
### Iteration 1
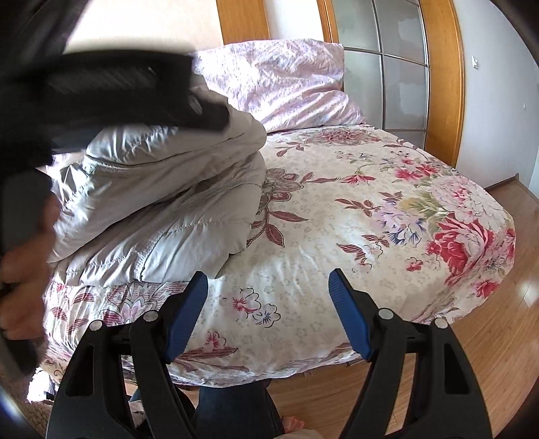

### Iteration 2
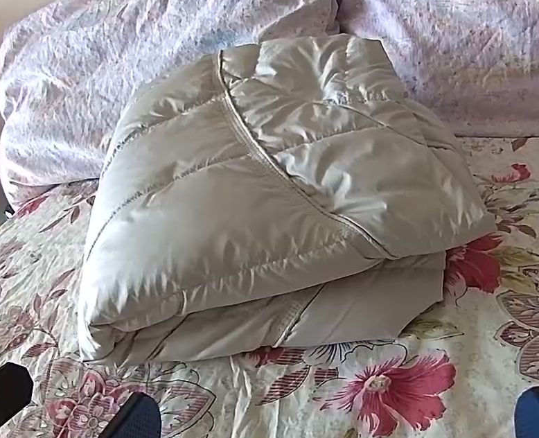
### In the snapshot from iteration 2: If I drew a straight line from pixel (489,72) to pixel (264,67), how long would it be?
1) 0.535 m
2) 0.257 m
2)

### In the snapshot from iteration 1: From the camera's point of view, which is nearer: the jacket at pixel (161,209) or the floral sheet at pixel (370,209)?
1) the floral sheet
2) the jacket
2)

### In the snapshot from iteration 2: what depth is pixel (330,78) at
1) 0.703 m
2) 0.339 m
2)

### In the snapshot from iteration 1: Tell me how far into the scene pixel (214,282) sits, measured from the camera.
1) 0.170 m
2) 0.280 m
1)

